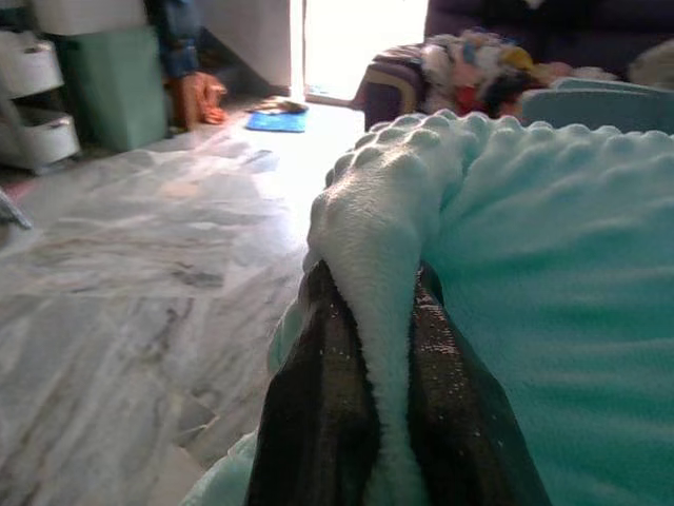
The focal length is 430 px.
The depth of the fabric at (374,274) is 6.9 cm.
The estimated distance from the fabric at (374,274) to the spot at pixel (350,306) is 0.6 cm.
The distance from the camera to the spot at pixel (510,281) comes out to 10.7 cm.
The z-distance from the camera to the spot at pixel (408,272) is 7.2 cm.
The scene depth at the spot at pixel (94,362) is 110.9 cm.
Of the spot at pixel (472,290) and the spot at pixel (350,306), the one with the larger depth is the spot at pixel (472,290).
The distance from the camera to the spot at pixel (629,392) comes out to 8.7 cm.
